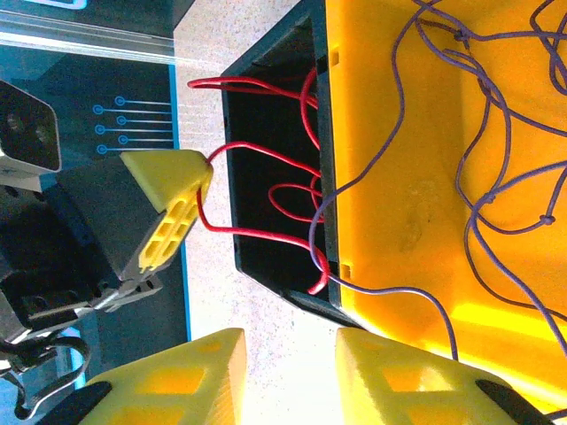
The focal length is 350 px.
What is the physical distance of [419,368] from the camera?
0.229ft

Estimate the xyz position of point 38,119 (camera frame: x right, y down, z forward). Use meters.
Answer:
(-0.139, -0.054, 0.194)

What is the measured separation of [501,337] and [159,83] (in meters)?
0.726

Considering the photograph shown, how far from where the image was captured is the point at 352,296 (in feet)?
0.484

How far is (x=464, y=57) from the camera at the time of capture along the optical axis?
0.160 meters

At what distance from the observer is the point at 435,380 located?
6.6 cm

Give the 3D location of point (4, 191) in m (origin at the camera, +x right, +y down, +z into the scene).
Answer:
(-0.125, -0.011, 0.154)

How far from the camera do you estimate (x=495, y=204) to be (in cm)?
16.3

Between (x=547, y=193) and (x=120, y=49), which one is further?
(x=120, y=49)

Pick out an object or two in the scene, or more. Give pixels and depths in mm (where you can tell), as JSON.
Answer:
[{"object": "yellow bin", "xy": [398, 177], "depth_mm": 155}, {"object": "black bin", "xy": [266, 284]}, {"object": "red cable", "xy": [258, 232]}]

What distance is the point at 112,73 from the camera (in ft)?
2.160

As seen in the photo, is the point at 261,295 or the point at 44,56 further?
the point at 44,56

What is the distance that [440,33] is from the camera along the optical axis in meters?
0.165

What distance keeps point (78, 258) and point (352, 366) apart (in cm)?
15.0

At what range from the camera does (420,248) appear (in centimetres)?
16.3

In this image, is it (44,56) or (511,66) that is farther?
(44,56)

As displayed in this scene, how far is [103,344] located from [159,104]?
19.85 inches

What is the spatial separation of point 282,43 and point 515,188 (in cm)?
13.4
